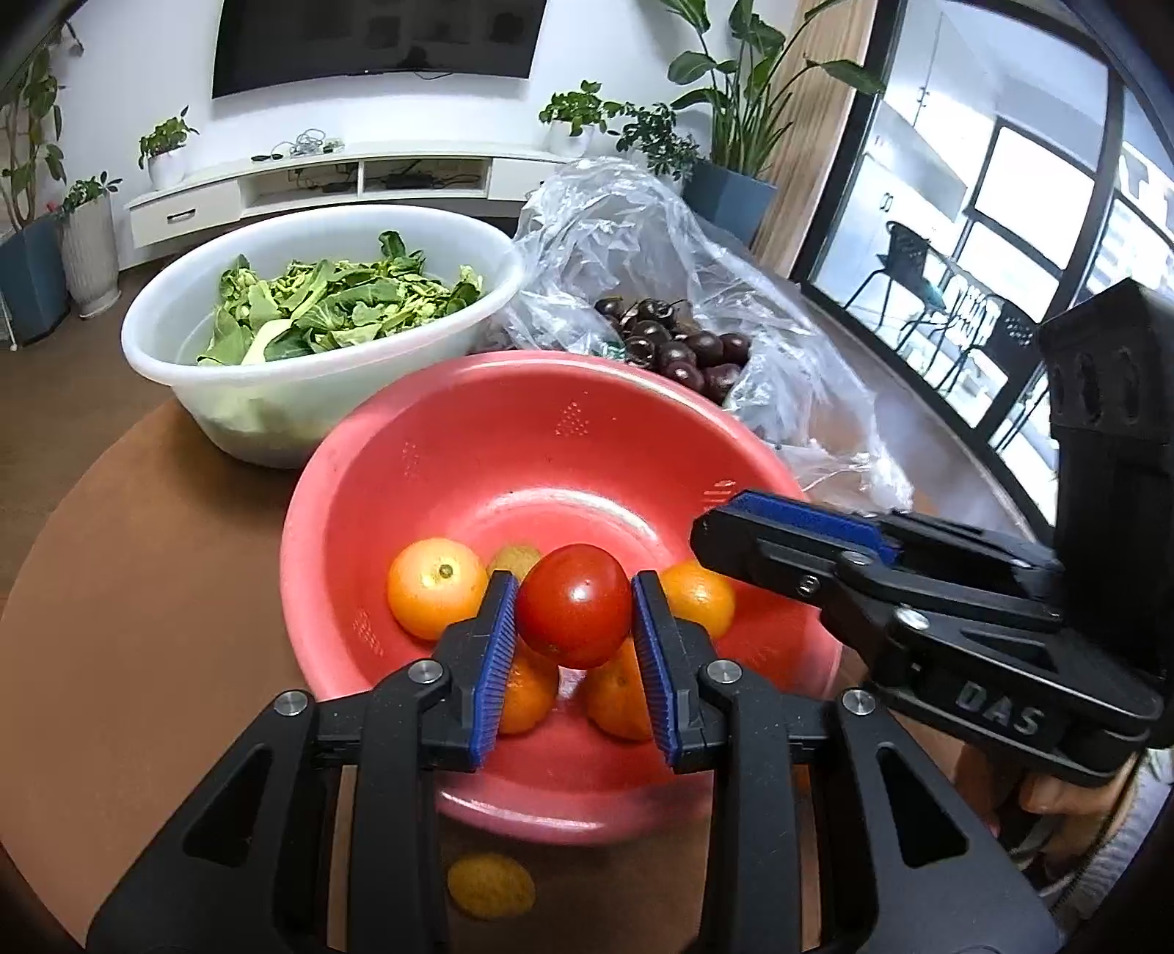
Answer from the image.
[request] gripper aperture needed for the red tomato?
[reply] 2.9 centimetres
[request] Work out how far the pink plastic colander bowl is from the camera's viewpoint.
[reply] 20.6 centimetres
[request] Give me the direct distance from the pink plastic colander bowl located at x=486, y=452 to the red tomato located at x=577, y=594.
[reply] 11.6 centimetres
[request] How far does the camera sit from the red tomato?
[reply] 10.4 centimetres
